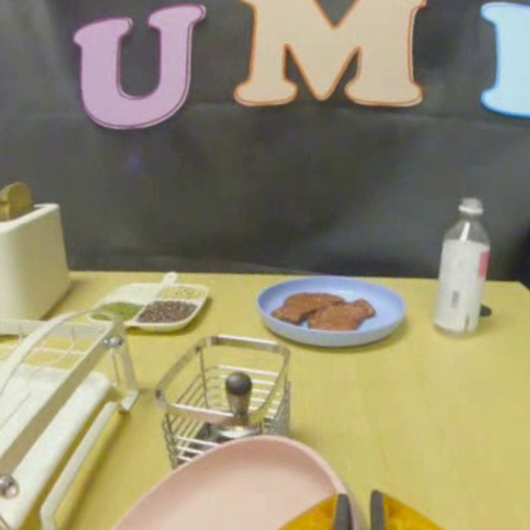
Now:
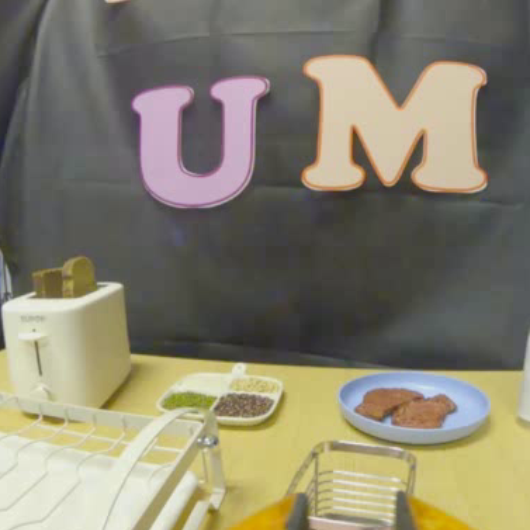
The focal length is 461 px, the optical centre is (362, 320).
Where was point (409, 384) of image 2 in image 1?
[331, 289]
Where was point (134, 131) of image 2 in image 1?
[75, 62]
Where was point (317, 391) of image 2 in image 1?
[241, 296]
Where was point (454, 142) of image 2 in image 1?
[390, 59]
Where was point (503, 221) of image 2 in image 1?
[437, 134]
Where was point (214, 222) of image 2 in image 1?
[152, 142]
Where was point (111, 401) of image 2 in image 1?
[47, 316]
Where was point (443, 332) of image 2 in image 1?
[373, 243]
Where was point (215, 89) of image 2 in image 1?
[153, 17]
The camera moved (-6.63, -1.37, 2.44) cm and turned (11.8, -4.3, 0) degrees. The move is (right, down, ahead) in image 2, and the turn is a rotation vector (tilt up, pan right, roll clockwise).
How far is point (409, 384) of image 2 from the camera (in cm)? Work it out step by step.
Match in image 1: (331, 289)
Lens distortion: too large to triangulate
Depth: about 69.5 cm
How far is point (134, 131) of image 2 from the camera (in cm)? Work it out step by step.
Match in image 1: (75, 62)
Lens distortion: too large to triangulate
Depth: about 79.5 cm
